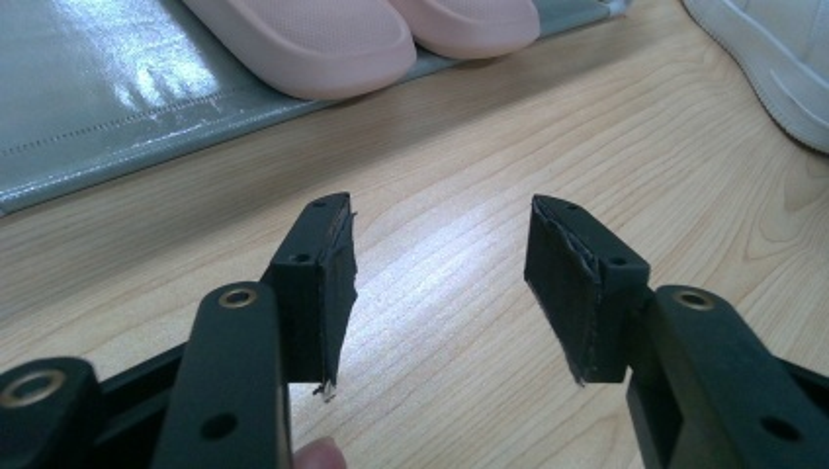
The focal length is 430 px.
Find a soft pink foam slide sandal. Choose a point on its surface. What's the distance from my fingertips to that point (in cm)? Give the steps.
Where the fingertips would meet: pixel (452, 242), depth ≈ 11.2 cm
Soft pink foam slide sandal: pixel (327, 49), depth ≈ 19.9 cm
Forward = object depth - fingertip depth = 19.9 - 11.2 = 8.7 cm
Right of the fingertips ≈ -5.1 cm
Down from the fingertips ≈ -8.9 cm
Total distance = √(forward² + right² + down²) = √(8.7² + (-5.1)² + (-8.9)²) = 13.5 cm
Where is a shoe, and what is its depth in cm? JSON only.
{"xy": [769, 32], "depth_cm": 35.3}
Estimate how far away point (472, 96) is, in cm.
26.5
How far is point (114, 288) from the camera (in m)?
0.154
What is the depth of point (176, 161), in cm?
19.0
